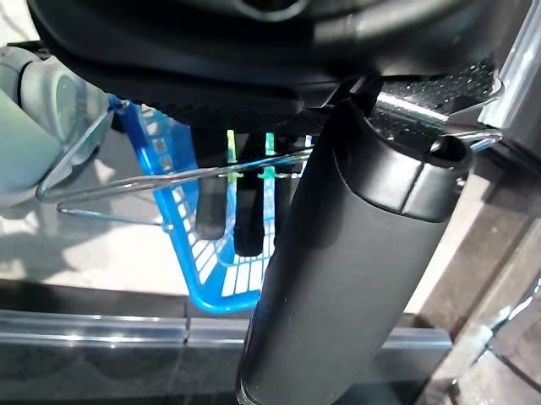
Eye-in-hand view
Camera distance of point (475, 187)? Report lengths in inches. Roughly is fine.
Point (475, 187) sits 31 inches from the camera.
Could you check if point (77, 266) is closer to the camera than 50 inches? Reply YES or NO.
YES.
How far does point (500, 335) lie from the point of view of this shot? Report lengths in inches. Roughly is fine.
The camera sees point (500, 335) at a depth of 32 inches.
